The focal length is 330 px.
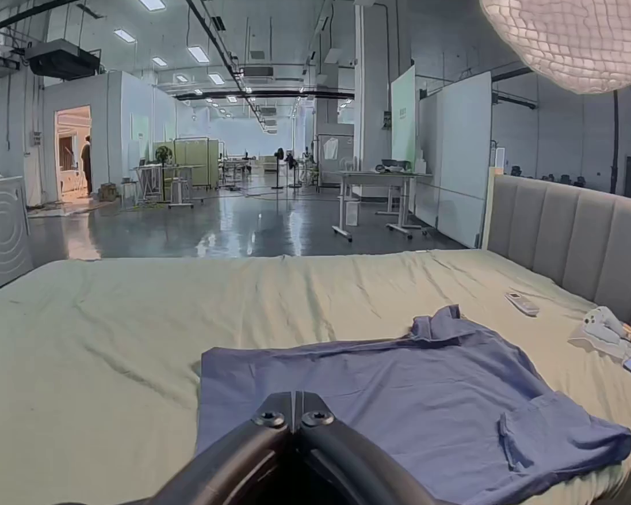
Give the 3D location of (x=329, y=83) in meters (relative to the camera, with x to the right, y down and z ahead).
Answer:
(0.390, -4.032, 7.204)

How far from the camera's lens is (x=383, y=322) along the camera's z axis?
30.64 inches

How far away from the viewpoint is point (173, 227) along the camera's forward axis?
4091 mm

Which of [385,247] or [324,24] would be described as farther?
[324,24]

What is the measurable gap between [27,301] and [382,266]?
121.9 centimetres

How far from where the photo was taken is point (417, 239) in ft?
11.999

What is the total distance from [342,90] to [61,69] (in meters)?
6.479

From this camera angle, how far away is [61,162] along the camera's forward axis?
589.6 centimetres

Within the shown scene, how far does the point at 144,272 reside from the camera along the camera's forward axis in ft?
3.445

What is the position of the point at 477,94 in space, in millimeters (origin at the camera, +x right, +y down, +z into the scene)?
(1628, -1560, 2784)

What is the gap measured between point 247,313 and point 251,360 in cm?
22.5

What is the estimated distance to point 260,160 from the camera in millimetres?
7113

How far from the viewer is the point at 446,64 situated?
6.795m

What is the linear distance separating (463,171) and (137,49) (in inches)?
294.20

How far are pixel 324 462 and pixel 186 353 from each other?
61.1 centimetres

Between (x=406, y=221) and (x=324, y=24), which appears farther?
(x=324, y=24)

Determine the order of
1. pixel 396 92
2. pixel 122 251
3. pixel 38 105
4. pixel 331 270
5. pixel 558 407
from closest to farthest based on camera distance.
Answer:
pixel 558 407 → pixel 331 270 → pixel 122 251 → pixel 396 92 → pixel 38 105

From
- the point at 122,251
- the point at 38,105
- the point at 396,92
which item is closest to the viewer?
the point at 122,251

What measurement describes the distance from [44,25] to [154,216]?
5.580m

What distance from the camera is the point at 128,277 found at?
3.271 feet

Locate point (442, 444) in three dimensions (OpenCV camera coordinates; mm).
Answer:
(190, 281, 409)

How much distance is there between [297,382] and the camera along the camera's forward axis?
0.543 metres
